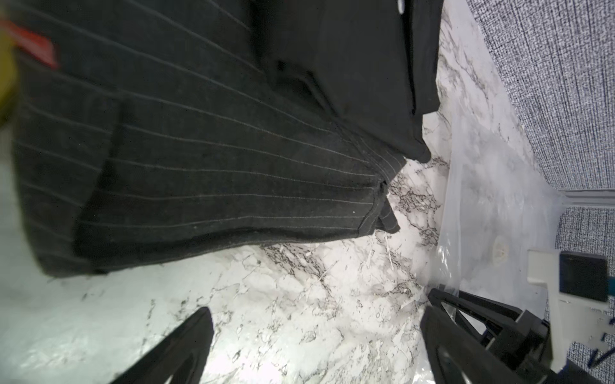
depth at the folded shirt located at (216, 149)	0.10 m
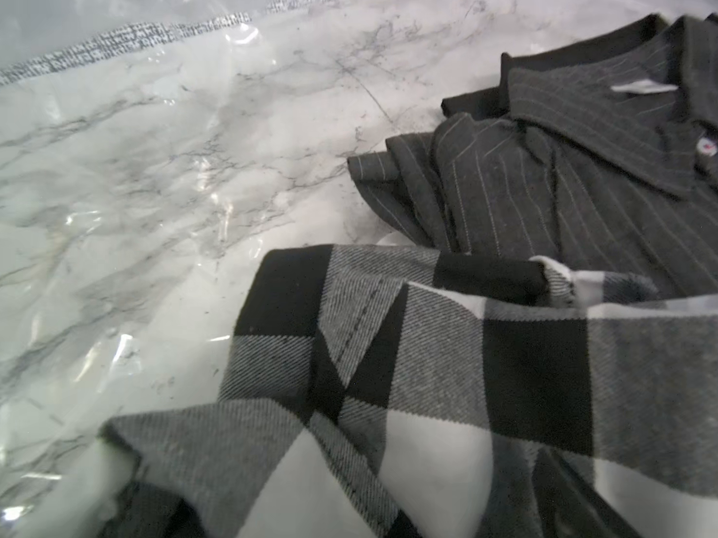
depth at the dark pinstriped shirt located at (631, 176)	0.15 m
